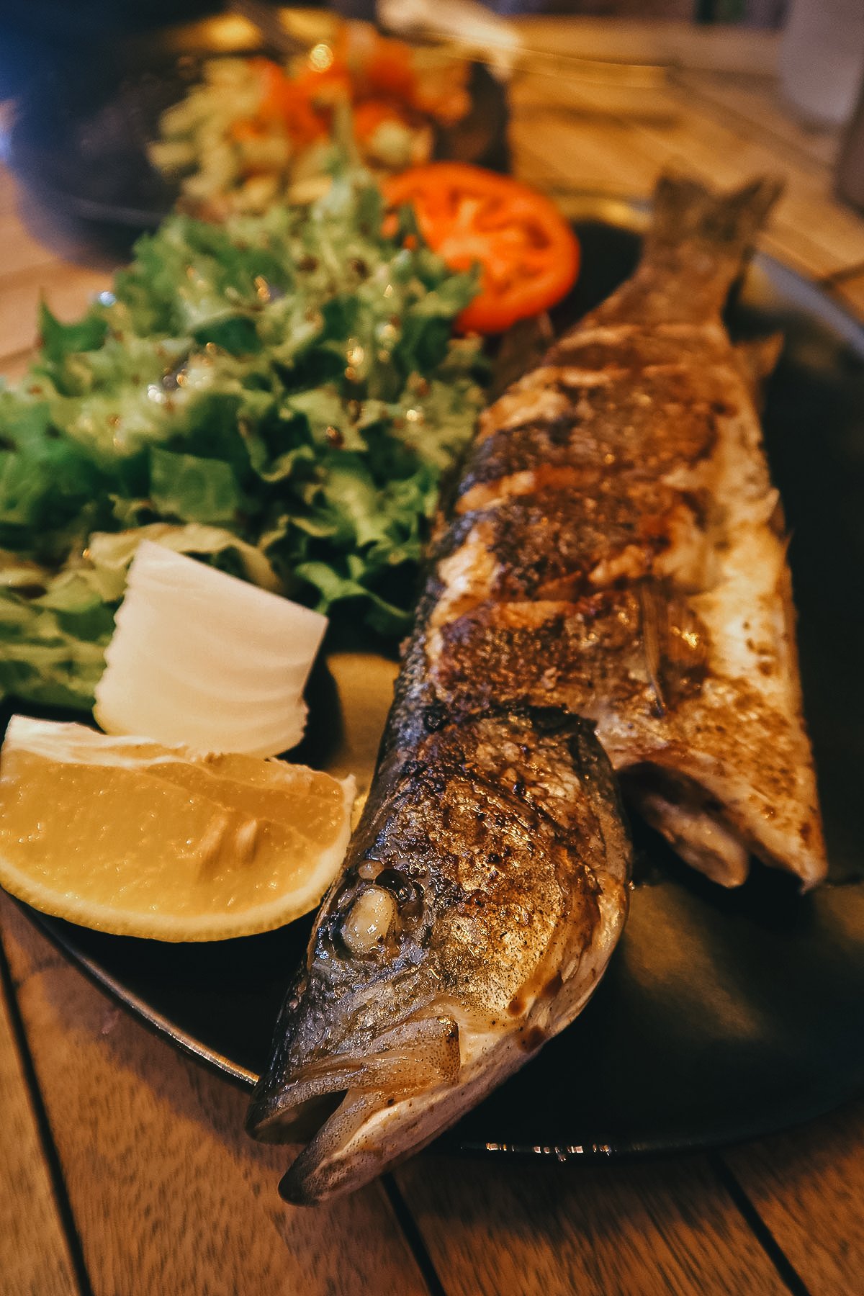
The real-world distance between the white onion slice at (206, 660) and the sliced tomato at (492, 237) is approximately 6 inches.
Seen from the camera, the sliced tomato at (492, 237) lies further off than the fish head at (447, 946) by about 5 inches.
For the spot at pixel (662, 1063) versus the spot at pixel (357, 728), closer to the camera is the spot at pixel (662, 1063).
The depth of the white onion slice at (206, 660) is 7 inches.
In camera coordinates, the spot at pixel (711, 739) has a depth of 6 inches.
